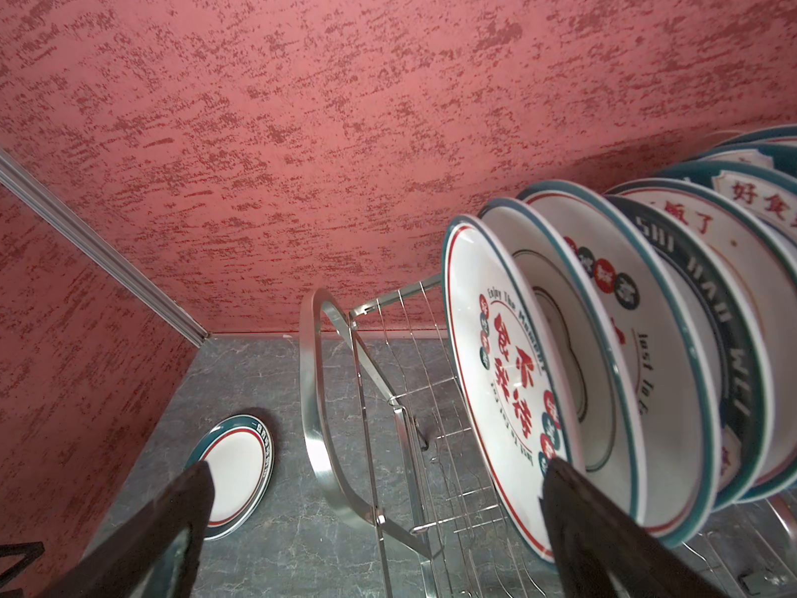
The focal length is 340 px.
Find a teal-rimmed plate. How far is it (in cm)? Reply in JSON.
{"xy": [236, 449], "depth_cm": 66.8}
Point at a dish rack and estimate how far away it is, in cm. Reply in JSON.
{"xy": [442, 526], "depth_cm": 48.9}
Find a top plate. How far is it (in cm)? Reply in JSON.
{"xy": [512, 376], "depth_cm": 21.9}
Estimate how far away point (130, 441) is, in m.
0.799
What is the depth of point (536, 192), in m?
0.206
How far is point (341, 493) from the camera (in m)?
0.193
